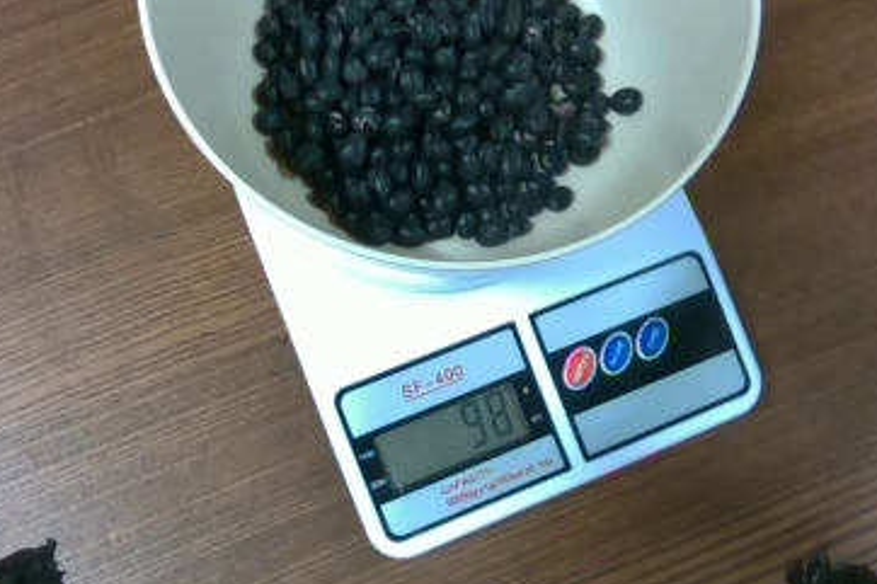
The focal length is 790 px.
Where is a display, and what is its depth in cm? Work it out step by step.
Position in the image: (473, 427)
Endpoints: (382, 465), (519, 408)
Size in the image = √((519 − 382)² + (465 − 408)²) = 148 px
Real size ≈ 5.1 cm
Distance = focal length × real size / size in the image = 790 × 5.1 / 148 = 27.2 cm
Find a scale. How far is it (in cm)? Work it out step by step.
Position in the image: (500, 386)
Endpoints: (309, 382), (703, 231)
Size in the image = √((703 − 309)² + (382 − 231)²) = 422 px
Real size ≈ 15.1 cm
Distance = focal length × real size / size in the image = 790 × 15.1 / 422 = 28.3 cm
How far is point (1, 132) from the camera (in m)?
0.299
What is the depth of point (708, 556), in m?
0.288
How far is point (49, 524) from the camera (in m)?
0.274
